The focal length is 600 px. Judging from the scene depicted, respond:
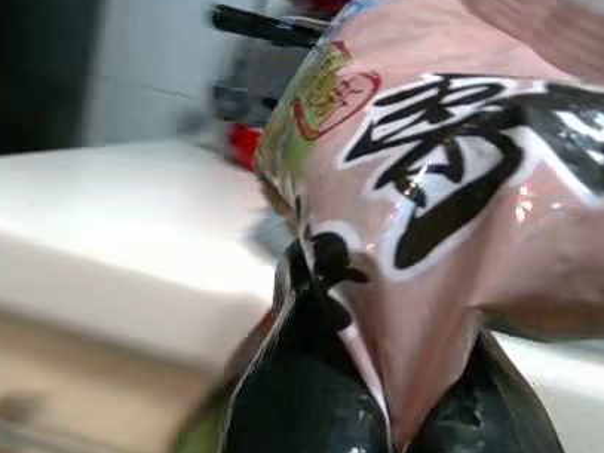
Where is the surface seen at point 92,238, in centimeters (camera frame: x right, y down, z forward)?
(-9.4, 0.5, 27.3)

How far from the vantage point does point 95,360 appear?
0.929ft

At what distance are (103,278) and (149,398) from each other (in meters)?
0.063

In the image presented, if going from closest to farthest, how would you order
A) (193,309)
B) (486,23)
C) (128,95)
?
(486,23), (193,309), (128,95)

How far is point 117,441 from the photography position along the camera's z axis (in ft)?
0.952

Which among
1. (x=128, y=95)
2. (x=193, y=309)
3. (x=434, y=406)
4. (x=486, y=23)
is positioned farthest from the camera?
(x=128, y=95)

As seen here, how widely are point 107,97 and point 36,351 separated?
0.640m

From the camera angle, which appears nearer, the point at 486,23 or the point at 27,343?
the point at 486,23

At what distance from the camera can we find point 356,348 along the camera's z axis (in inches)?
2.41

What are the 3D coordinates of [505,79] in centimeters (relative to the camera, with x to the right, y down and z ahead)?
(2.6, -1.8, 7.4)

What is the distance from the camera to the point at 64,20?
2.539 ft

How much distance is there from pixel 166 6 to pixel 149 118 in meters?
0.157

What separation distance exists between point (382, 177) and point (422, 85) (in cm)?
2.1

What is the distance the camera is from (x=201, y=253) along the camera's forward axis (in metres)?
0.291

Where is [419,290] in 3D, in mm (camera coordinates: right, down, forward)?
(12, 6, 61)

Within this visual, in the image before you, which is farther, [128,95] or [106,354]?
[128,95]

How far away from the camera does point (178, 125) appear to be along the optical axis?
0.859 metres

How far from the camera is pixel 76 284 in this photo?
26.5 centimetres

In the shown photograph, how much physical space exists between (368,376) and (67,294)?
23.4 centimetres

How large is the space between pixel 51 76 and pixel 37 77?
0.016m

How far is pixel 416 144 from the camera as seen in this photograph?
0.069 meters

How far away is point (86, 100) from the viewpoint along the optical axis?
2.708 ft

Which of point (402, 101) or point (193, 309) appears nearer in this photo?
point (402, 101)
